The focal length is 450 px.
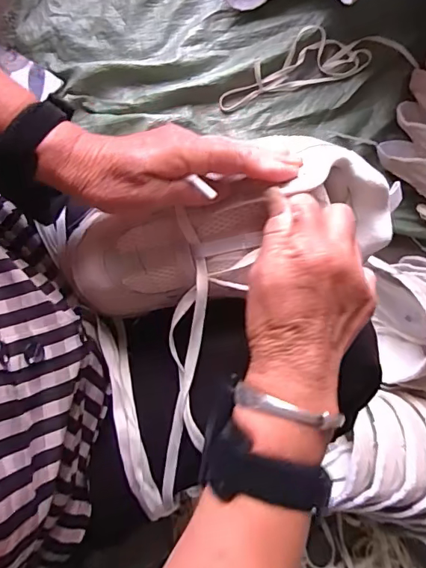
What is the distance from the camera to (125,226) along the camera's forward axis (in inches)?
13.39

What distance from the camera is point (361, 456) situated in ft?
2.054

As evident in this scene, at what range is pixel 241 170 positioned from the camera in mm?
296

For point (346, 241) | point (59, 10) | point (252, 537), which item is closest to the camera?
point (252, 537)

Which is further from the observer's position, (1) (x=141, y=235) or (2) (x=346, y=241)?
(1) (x=141, y=235)

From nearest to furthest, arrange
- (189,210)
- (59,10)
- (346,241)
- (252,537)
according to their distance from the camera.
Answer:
1. (252,537)
2. (346,241)
3. (189,210)
4. (59,10)

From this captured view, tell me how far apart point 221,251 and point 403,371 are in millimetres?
447

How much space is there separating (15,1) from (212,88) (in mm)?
407

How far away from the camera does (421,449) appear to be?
630 millimetres

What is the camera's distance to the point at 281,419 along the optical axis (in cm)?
27.4

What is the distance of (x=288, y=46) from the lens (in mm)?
715

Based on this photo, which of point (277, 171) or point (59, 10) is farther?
point (59, 10)

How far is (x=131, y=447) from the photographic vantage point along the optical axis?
0.379 meters

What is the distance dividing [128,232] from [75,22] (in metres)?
0.606

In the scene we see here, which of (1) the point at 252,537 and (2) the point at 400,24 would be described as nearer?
(1) the point at 252,537

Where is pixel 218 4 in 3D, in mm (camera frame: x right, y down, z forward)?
(10, -508, 727)

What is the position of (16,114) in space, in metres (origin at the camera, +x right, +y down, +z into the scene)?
(-0.126, -0.109, 0.267)

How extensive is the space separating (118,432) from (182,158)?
0.720 ft

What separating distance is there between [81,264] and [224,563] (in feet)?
0.656

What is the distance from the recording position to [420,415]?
25.76 inches

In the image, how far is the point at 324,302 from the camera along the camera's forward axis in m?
0.276

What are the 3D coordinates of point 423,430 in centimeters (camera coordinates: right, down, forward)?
(26.9, 17.5, 64.2)

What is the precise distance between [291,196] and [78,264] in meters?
0.166
